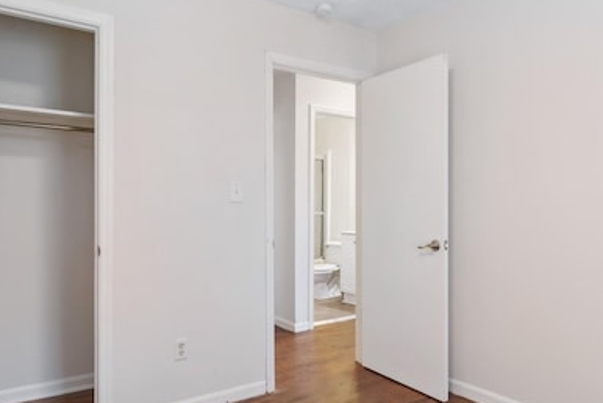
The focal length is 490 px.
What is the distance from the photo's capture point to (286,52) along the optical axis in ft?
10.0

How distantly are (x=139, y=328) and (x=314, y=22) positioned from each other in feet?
7.00

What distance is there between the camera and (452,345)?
2.94 m

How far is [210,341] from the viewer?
2757 millimetres

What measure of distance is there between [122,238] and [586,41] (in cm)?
244

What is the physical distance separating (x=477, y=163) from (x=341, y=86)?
7.12ft

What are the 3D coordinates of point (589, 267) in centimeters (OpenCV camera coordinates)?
(135, 31, 226)

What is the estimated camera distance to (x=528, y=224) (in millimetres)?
2522

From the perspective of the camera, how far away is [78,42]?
9.92 ft

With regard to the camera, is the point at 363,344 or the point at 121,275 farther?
the point at 363,344

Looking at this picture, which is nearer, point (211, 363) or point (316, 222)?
point (211, 363)

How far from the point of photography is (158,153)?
8.48 ft

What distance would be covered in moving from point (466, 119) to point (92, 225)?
2365 mm

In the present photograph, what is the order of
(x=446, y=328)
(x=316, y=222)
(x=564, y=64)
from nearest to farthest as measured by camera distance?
1. (x=564, y=64)
2. (x=446, y=328)
3. (x=316, y=222)

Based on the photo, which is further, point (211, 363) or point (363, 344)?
point (363, 344)

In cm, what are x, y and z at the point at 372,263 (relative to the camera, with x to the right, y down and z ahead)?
(49, 42, 333)

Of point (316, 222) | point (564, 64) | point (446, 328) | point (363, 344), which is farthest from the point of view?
point (316, 222)

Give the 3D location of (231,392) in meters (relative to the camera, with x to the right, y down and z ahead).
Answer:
(-0.40, 1.09, 2.81)

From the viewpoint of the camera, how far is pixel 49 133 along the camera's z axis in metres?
2.92

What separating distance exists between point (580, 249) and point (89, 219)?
9.01 ft

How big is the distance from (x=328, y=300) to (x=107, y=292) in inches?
140

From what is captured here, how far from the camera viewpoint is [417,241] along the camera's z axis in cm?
297

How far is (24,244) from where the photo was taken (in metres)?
2.86
